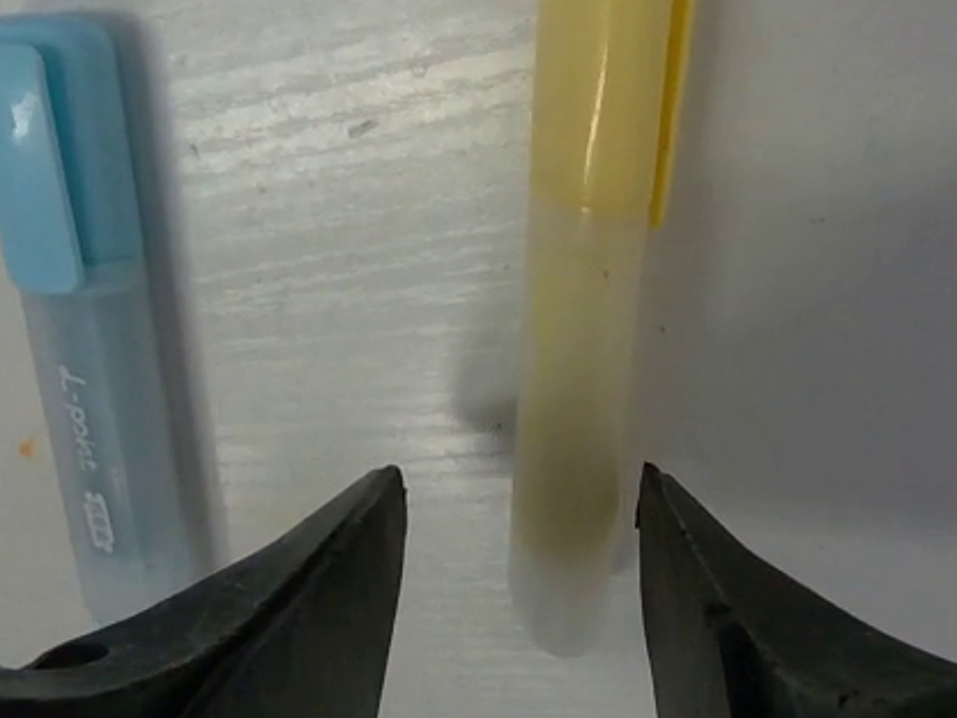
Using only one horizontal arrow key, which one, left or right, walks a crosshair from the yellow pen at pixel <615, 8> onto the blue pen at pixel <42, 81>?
left
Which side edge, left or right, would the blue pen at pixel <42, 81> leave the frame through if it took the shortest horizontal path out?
left
